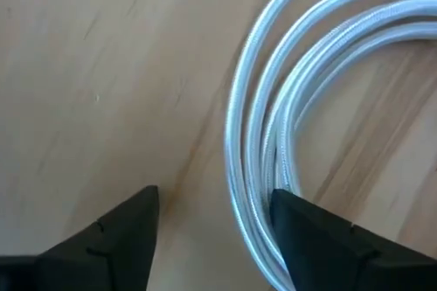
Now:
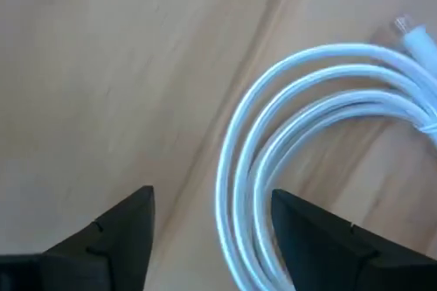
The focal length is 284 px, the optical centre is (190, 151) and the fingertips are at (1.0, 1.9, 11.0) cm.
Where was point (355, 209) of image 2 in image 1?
[408, 177]
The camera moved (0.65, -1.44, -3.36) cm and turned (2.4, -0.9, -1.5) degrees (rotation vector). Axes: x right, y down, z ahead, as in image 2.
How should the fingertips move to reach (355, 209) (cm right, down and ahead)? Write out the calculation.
In image 1: (408, 177)
Lens distortion: small
Corrected for the turn = (408, 177) rotated by (-2.4, 0.9, 1.5) degrees = (415, 195)
Parallax in x = 415 − 355 = 60 px
Pixels from centre = 415 − 190 = 225 px
Depth = (focal length × move right − pixels from centre × move ahead) / parallax = (284 × 0.65 − 225 × (-3.36)) / 60 = (184.6 − (-756)) / 60 = 940.6 / 60 = 15.7 cm
Right of the camera = (x − centre x) × depth / focal length = (355 − 190) × 15.7 / 284 = 9.1 cm
Down from the camera = (y − centre y) × depth / focal length = (209 − 151) × 15.7 / 284 = 3.2 cm
From the fingertips = (right, down, depth) − fingertips = (9.1, 3.2, 15.7) − (1.0, 1.9, 11.0) = (8.1, 1.3, 4.7) cm
Between the fingers? no
